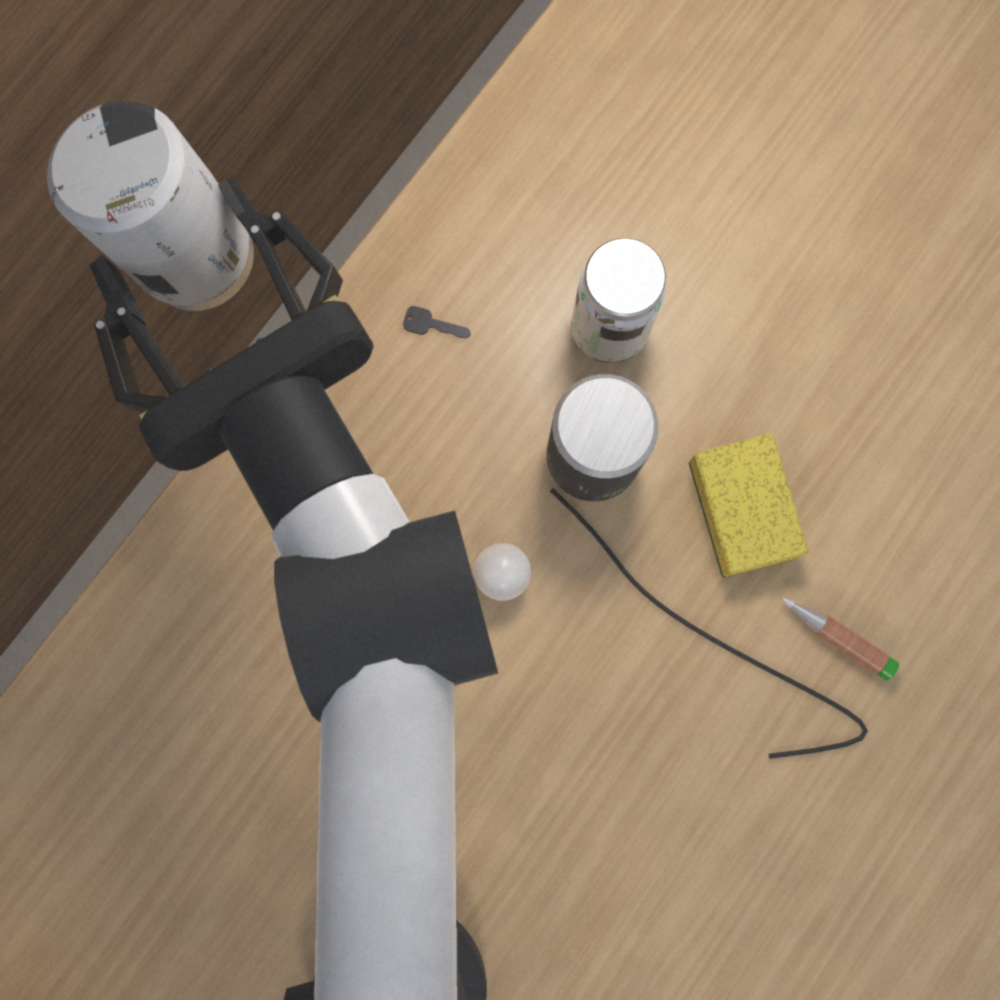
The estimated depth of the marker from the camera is 85 centimetres.
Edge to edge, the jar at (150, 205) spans 8 centimetres.
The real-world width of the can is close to 7 centimetres.
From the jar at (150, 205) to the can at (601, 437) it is 33 centimetres.
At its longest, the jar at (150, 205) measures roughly 15 centimetres.
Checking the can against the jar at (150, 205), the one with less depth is the jar.
